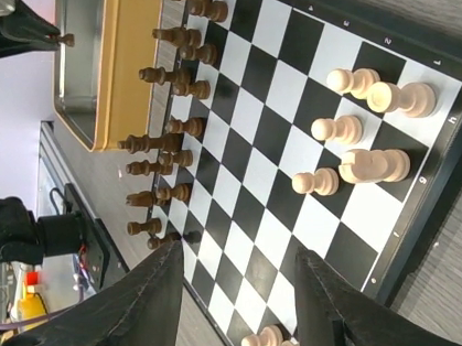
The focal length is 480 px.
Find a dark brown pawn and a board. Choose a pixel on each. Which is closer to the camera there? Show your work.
Dark brown pawn: at (212, 9), depth ≈ 35.1 cm
Board: at (296, 31), depth ≈ 29.7 cm
Depths: 29.7 < 35.1
Answer: board
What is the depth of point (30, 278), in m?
1.067
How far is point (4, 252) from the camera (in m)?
0.645
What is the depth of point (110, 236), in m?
0.663
